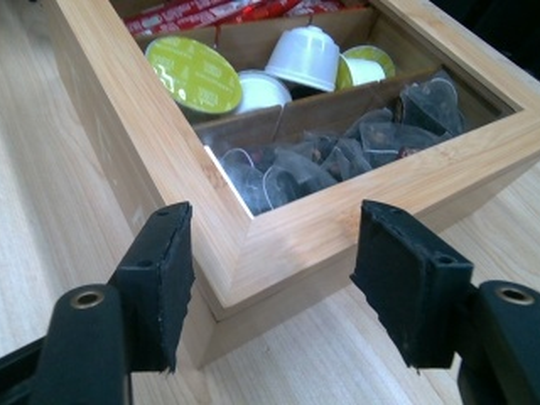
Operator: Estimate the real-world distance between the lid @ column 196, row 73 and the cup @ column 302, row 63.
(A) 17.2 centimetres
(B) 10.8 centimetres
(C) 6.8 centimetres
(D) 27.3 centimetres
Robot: C
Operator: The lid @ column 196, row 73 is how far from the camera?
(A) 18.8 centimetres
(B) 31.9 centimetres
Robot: A
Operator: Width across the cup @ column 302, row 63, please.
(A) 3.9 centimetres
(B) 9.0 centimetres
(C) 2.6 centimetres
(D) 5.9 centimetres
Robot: A
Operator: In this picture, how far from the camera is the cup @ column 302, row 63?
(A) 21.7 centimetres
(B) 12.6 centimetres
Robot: A
